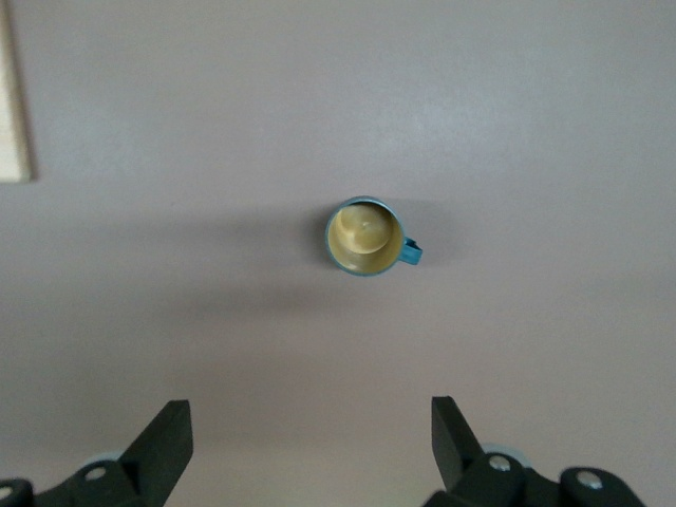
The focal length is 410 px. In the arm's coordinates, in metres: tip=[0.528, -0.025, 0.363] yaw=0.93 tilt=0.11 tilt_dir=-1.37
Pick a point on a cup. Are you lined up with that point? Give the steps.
Cup: pixel (364, 237)
Spot straight below the gripper: (350, 245)
Error right in the picture ≈ 0.019 m
Error up in the picture ≈ 0.010 m
Picture right, in the arm's axes = (cos(yaw), sin(yaw)) = (cos(0.93), sin(0.93)) = (0.598, 0.802)
Picture up, in the arm's axes = (-sin(yaw), cos(yaw)) = (-0.802, 0.598)
Move = error right × picture right + error up × picture up = 0.019 × (0.598, 0.802) + 0.010 × (-0.802, 0.598) = (0.003, 0.021) m
Target = tip + move = (0.528, -0.025) + (0.003, 0.021) = (0.531, -0.004) m
Distance to move = √(0.003² + 0.021²) = 0.021 m
Lined up (within 0.02 m)? 0.021 ≥ 0.02, so no
